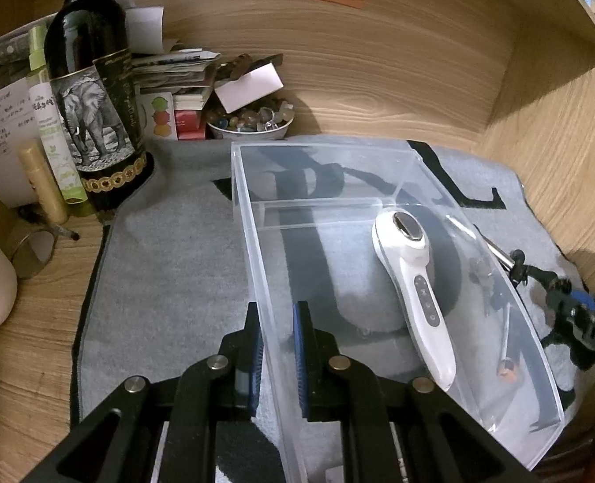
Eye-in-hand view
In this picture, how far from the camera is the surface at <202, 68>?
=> The camera is 0.201 m from the surface at <202, 68>.
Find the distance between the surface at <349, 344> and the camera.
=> 0.175 m.
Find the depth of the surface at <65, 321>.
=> The camera is 0.154 m from the surface at <65, 321>.
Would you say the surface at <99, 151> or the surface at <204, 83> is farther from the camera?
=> Probably the surface at <204, 83>.
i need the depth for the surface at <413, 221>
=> Depth: 0.212 m.
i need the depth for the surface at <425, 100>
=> Its depth is about 0.377 m.
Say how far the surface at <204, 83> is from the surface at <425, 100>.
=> Approximately 0.355 m.
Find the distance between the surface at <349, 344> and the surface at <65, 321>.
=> Roughly 0.225 m.
